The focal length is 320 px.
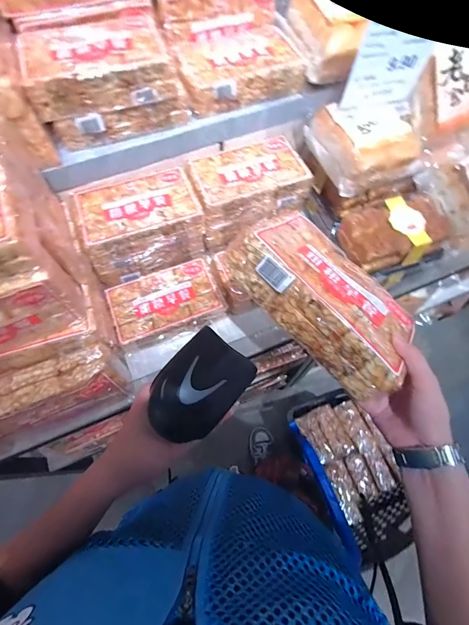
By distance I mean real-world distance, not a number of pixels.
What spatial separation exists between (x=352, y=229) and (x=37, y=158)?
1.937 ft

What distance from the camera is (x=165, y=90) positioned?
1.838 ft

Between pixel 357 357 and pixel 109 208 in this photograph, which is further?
pixel 109 208

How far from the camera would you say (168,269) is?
28.19 inches

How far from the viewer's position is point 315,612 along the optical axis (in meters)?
0.224

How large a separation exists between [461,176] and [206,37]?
0.578 m

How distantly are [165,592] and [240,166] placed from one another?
672 millimetres

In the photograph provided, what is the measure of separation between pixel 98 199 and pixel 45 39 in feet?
0.832

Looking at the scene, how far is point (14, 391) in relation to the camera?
0.519m

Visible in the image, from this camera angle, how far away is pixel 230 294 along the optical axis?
69.4 centimetres

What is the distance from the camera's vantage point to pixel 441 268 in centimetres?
75.1

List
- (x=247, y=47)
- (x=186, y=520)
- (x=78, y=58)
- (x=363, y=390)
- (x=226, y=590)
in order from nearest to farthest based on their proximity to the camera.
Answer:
(x=226, y=590) < (x=186, y=520) < (x=363, y=390) < (x=78, y=58) < (x=247, y=47)

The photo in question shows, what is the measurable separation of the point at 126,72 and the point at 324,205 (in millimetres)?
473

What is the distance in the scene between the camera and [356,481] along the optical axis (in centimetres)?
105.9

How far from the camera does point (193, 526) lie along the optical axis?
0.312 meters

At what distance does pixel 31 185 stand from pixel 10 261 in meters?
0.180

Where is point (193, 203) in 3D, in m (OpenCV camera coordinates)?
(-0.081, -0.215, 0.636)

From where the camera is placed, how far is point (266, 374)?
100.8 centimetres

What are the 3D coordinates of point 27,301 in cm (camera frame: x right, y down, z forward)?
(-27.2, -1.4, 42.5)

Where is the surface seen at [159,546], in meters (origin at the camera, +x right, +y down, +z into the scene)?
(-0.065, 0.203, 0.281)

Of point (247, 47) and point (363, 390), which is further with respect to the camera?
point (247, 47)

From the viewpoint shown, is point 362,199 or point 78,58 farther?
point 362,199

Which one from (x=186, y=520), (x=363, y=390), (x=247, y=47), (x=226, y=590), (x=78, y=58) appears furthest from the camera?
(x=247, y=47)
